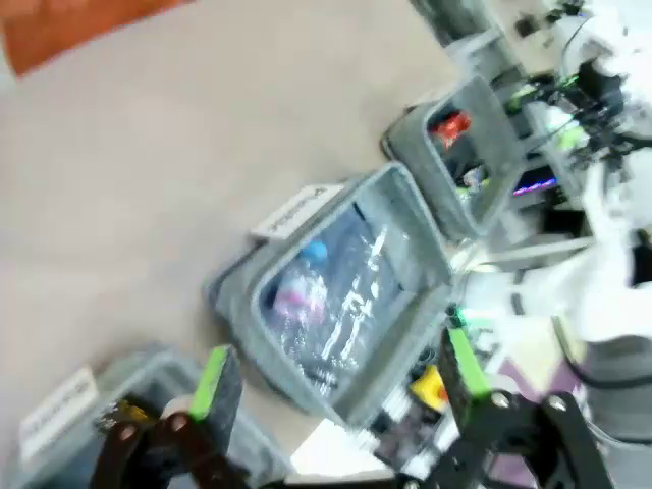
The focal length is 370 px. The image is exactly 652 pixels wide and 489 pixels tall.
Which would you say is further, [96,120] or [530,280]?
[530,280]

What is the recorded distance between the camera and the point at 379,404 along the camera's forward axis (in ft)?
1.37

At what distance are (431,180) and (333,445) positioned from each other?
506mm

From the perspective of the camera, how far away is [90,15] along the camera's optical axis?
32.7cm

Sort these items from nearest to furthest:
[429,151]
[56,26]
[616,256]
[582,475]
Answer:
1. [582,475]
2. [56,26]
3. [429,151]
4. [616,256]

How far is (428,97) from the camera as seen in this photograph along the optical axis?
2.111 ft

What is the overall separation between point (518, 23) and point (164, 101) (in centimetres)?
165.6

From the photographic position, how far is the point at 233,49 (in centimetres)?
46.2

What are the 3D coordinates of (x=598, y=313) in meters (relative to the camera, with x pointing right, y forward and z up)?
(0.521, 0.569, -0.122)

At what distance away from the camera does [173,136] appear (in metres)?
0.41

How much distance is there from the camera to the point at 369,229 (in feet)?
1.76

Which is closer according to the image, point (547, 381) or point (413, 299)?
point (413, 299)

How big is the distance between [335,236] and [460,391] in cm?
40.3

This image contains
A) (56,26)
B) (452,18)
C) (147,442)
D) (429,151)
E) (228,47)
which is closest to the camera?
(147,442)

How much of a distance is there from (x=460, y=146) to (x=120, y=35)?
2.087 ft

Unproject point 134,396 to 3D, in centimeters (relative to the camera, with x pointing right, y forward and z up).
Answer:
(-20.5, 33.7, -15.7)

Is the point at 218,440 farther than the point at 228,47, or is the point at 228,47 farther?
the point at 228,47

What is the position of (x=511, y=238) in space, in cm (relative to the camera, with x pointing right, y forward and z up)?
(127.7, 233.8, 7.5)

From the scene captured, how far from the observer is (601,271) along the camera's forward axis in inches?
22.91

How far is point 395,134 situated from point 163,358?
46.5cm

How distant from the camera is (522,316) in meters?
0.74

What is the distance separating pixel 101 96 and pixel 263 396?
41.7 centimetres

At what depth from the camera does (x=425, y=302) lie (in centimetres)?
53.0
